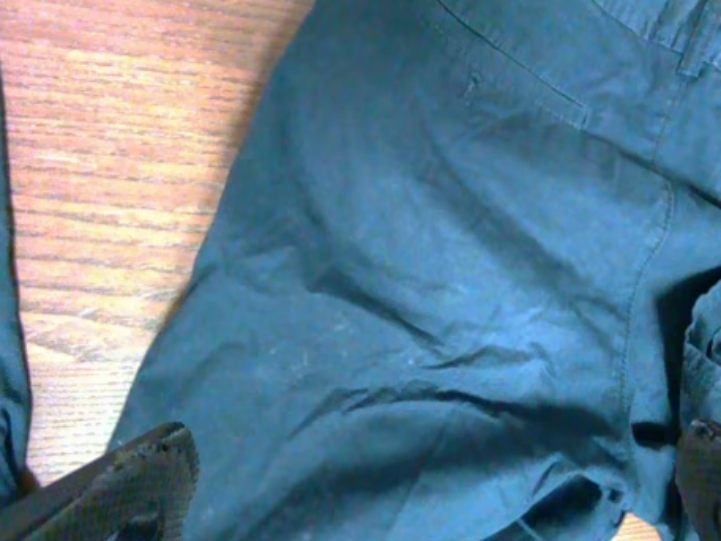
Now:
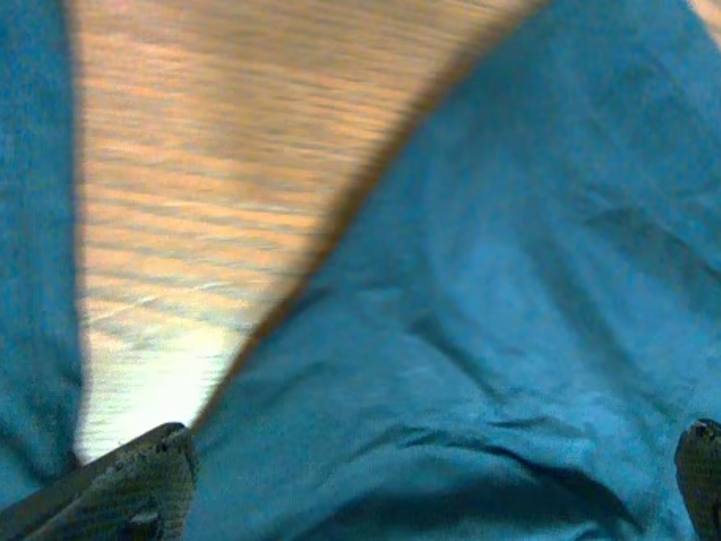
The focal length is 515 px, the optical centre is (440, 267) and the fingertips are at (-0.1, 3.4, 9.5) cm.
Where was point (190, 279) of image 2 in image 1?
[132, 287]
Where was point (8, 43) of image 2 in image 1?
out of view
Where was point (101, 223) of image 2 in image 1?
[37, 235]
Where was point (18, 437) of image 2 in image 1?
out of view
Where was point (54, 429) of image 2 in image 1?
out of view
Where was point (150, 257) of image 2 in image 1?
[90, 268]
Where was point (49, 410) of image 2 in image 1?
out of view
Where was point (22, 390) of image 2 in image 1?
out of view
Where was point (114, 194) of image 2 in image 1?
[48, 205]
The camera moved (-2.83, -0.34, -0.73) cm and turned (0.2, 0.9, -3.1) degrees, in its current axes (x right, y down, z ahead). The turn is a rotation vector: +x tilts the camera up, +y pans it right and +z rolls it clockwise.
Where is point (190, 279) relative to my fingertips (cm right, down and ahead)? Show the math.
Match in image 1: (132, 287)
Lens distortion: small
Without the rotation = (132, 287) rotated by (-0.2, -0.9, 3.1) degrees = (120, 272)
Disparity in x = 120 - 190 = -70 px
Pixels from centre = 120 - 440 = -320 px
Depth = (focal length * move right - pixels from centre * move ahead) / disparity = (515 * (-2.83) - (-320) * (-0.73)) / (-70) = (-1457.45 - 233.6) / (-70) = -1691.05 / (-70) = 24.2 cm
Right of the camera = (x - centre x) * depth / focal length = (190 - 440) * 24.2 / 515 = -11.7 cm
Down from the camera = (y - centre y) * depth / focal length = (279 - 267) * 24.2 / 515 = 0.6 cm
Offset = (right, down, depth) - fingertips = (-11.7, 0.6, 24.2) - (-0.1, 3.4, 9.5) = (-11.6, -2.8, 14.7) cm
Is that point where the fingertips would close? no
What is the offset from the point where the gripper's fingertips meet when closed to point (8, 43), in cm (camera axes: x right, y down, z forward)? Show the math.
Match in image 1: out of view, so can't triangulate
Estimated depth: about 20.0 cm
Right of the camera: about -17.0 cm
Down from the camera: about -8.8 cm
Offset = (right, down, depth) - fingertips = (-17.0, -8.8, 20.0) - (-0.1, 3.4, 9.5) = (-16.9, -12.2, 10.5) cm
Is that point where the fingertips would close? no
